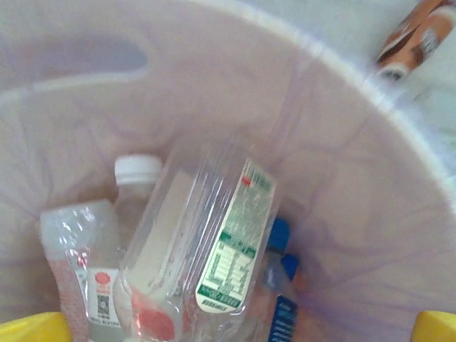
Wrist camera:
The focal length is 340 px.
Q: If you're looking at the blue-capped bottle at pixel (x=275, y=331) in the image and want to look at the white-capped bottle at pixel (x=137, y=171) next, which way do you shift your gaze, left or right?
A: left
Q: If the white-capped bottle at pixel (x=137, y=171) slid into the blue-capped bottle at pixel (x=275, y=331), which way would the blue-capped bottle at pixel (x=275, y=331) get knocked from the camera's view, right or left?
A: right
